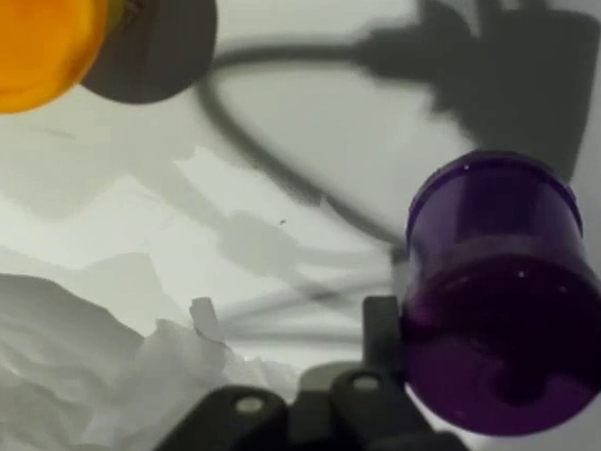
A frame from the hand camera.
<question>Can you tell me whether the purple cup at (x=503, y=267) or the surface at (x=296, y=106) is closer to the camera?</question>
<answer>Should be the purple cup at (x=503, y=267).</answer>
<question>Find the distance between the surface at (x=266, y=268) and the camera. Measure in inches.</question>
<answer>It's about 9.7 inches away.</answer>
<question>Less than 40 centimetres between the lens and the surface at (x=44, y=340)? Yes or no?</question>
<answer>Yes</answer>
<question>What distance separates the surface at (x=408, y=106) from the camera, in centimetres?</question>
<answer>Somewhere near 21.4 centimetres.</answer>
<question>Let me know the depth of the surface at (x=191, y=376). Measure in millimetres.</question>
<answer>It's about 257 millimetres away.</answer>
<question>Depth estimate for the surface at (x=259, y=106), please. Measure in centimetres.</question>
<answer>The surface at (x=259, y=106) sits about 22.3 centimetres away.</answer>
